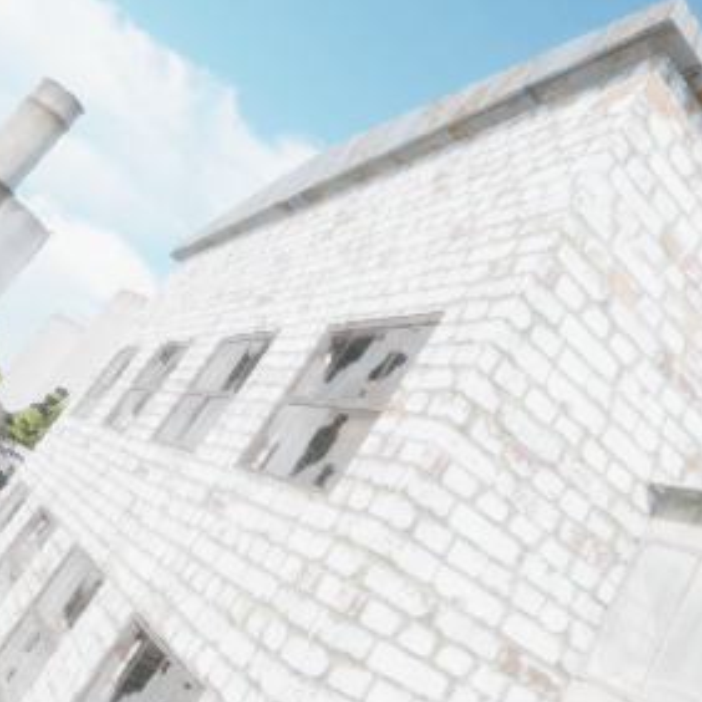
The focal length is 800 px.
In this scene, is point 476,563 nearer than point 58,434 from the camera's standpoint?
Yes

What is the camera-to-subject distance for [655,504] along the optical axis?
24.6 feet

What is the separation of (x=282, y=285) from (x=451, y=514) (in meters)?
7.65

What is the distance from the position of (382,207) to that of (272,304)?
2.51 meters

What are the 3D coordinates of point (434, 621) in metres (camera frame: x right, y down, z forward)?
(0.69, 2.23, 6.42)

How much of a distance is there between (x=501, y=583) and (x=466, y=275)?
3072 mm

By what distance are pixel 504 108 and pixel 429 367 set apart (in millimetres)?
4182

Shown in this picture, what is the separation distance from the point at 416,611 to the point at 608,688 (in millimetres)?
1985

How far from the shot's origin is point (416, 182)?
11.3 metres

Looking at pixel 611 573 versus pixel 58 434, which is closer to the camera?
pixel 611 573

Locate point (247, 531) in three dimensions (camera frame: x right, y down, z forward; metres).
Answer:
(-0.98, 1.82, 8.24)

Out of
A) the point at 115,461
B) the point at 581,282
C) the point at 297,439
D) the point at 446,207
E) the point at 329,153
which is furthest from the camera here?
the point at 297,439

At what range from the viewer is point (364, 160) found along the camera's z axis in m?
13.2

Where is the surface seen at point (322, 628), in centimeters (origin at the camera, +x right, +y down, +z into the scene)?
(-20, 210, 602)

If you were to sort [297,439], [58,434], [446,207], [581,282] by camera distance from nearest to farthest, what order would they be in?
[581,282], [446,207], [58,434], [297,439]

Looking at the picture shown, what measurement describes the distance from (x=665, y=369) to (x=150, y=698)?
65.5ft

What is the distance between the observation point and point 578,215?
7138 mm

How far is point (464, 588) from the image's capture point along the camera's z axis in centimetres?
654

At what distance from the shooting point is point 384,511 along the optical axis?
631cm

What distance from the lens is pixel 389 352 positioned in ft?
71.2

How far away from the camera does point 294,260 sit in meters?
14.0

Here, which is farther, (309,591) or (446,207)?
(446,207)

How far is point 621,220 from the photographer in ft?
24.1
